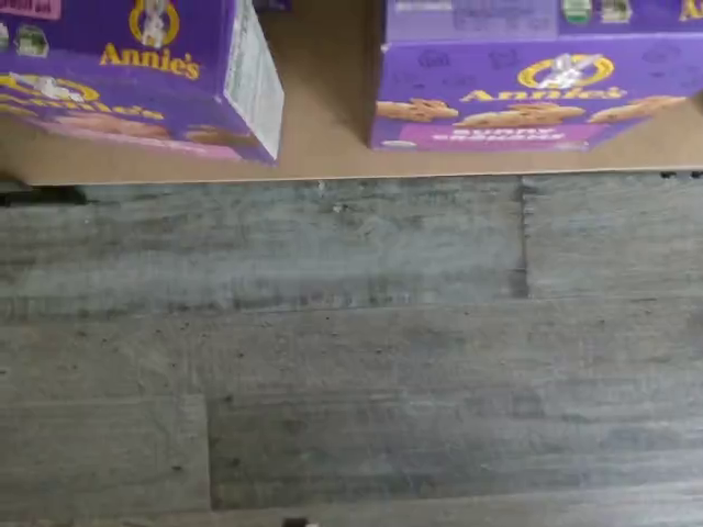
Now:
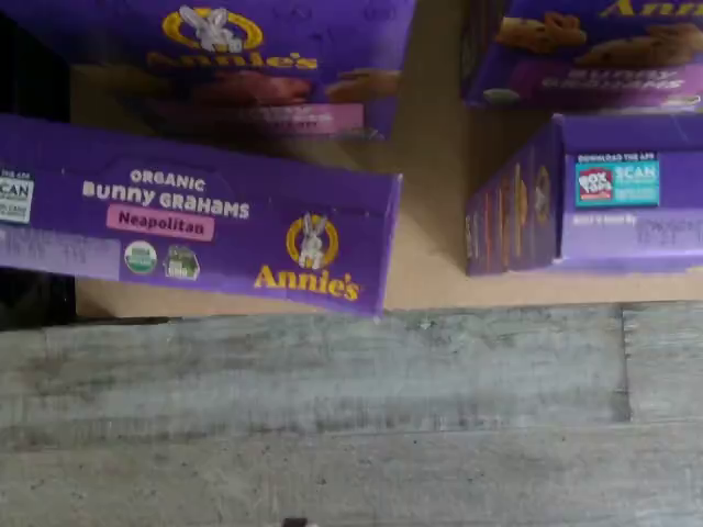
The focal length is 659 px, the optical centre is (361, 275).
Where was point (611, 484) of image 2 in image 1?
[509, 355]
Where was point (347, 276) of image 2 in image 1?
[188, 55]
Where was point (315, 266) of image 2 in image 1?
[157, 45]
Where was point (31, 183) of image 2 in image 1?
out of view
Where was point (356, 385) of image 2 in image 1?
[271, 266]
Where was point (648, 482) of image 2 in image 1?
[543, 353]
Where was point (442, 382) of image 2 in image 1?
[353, 262]
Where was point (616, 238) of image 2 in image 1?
[435, 24]
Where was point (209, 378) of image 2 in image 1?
[128, 258]
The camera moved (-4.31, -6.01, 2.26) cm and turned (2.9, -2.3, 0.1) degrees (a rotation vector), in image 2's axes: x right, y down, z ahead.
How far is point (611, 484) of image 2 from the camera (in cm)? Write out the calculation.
Match in image 1: (509, 355)
Lens distortion: small
Corrected for the turn = (509, 355) rotated by (-2.9, 2.3, -0.1) degrees = (538, 390)
Shift in y = 390 - 484 = -94 px
Pixels from centre = 390 - 275 = 115 px
Depth = (focal length * move down - pixels from centre * move ahead) / shift = (659 * (-6.01) - 115 * 2.26) / (-94) = (-3960.59 - 259.9) / (-94) = -4220.49 / (-94) = 44.9 cm
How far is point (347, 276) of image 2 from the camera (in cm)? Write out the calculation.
Match in image 1: (188, 55)
Lens distortion: small
Corrected for the turn = (188, 55) rotated by (-2.9, 2.3, -0.1) degrees = (218, 94)
Shift in y = 94 - 276 = -182 px
Pixels from centre = 94 - 275 = -181 px
Depth = (focal length * move down - pixels from centre * move ahead) / shift = (659 * (-6.01) - (-181) * 2.26) / (-182) = (-3960.59 - (-409.06)) / (-182) = -3551.53 / (-182) = 19.5 cm
